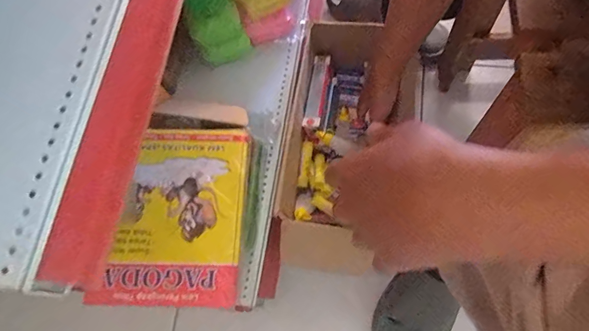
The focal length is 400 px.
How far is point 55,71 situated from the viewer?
54.6 cm

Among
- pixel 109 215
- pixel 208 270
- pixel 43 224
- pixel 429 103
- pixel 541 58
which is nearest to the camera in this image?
pixel 43 224

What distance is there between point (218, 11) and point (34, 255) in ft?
1.684

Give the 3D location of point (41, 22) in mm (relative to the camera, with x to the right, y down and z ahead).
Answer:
(-302, -171, 518)

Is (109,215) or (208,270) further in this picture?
(208,270)

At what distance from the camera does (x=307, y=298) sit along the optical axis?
840mm

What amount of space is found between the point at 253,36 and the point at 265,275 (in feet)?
1.324

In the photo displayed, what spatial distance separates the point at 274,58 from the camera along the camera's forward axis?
0.715m

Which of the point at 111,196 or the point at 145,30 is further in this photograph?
the point at 145,30

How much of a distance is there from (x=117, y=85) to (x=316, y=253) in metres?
0.362

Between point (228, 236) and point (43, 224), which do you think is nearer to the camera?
point (43, 224)

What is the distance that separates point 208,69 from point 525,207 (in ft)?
1.946

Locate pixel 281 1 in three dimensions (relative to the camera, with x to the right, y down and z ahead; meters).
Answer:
(-0.019, -0.275, 0.685)

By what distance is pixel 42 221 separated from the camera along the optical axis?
27.3cm

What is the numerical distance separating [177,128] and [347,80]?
1.193ft

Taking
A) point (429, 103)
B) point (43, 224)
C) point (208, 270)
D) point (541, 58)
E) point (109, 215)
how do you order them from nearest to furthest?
1. point (43, 224)
2. point (109, 215)
3. point (541, 58)
4. point (208, 270)
5. point (429, 103)

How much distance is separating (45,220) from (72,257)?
3.1cm

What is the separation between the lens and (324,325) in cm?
79.7

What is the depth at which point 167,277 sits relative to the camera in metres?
0.480

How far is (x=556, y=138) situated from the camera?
331mm

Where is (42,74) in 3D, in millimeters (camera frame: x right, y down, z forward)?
(-314, -113, 537)

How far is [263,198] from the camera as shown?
631mm

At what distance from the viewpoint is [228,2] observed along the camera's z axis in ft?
2.224
